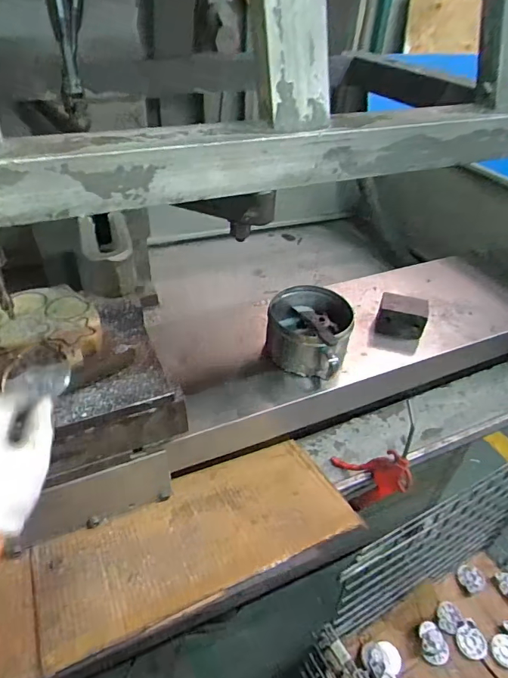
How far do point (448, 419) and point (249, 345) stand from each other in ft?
1.294

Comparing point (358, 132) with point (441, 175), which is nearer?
point (358, 132)

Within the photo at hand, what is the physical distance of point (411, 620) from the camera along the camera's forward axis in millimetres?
1079

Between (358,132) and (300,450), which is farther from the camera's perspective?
(300,450)

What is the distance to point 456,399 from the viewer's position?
0.836 m

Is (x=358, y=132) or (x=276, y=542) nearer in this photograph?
(x=358, y=132)

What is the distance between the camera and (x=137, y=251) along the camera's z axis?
3.089 feet

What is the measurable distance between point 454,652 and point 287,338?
0.929 m

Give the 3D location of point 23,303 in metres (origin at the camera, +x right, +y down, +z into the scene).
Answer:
(-0.292, -0.045, 0.567)

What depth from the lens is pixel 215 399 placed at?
2.127ft

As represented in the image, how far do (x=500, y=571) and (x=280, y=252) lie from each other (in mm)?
1046

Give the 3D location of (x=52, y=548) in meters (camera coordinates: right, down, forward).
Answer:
(-0.253, 0.263, 0.563)

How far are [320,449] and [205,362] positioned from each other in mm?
244

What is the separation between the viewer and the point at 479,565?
1.241m

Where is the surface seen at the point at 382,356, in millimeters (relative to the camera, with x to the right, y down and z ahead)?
(212, 29, 741)

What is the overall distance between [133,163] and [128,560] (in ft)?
1.531

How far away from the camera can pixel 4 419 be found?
0.358m

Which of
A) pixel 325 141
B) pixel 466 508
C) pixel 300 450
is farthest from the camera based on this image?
pixel 466 508

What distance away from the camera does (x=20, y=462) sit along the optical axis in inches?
14.13

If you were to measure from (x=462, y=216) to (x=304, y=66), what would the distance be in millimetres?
857

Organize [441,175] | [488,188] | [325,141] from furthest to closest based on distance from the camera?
[441,175] > [488,188] > [325,141]

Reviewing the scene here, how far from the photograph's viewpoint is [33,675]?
17.62 inches

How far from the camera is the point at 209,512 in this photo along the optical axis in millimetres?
609
